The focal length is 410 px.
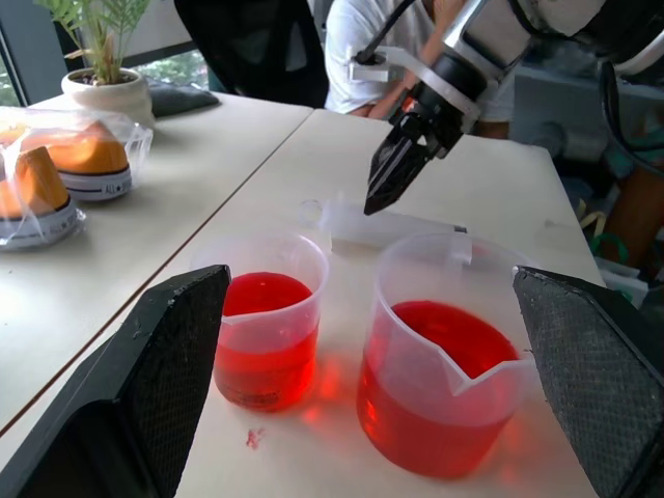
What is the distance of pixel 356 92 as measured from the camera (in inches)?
34.14

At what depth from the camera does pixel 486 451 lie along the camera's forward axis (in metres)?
0.223

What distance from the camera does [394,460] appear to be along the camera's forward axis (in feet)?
0.732

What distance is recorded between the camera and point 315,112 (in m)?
0.734

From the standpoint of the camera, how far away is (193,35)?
1176 mm

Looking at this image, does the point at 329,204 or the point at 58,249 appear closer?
the point at 58,249

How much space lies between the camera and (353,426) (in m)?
0.244

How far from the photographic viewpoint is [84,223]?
15.19 inches

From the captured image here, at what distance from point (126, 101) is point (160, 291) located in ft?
1.705

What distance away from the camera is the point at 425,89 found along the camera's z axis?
12.30 inches

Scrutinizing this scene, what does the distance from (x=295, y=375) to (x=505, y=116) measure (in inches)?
37.28

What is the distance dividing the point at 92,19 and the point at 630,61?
1.688 feet

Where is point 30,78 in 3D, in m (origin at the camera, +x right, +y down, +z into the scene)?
(-0.739, -0.425, 0.983)

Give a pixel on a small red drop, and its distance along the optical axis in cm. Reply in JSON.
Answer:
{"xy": [252, 439], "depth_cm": 23.3}

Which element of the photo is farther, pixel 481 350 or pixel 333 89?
pixel 333 89

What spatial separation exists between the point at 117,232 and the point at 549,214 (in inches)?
18.37

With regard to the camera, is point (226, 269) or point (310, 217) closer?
point (226, 269)

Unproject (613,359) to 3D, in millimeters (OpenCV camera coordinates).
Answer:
(46, 18, 66)
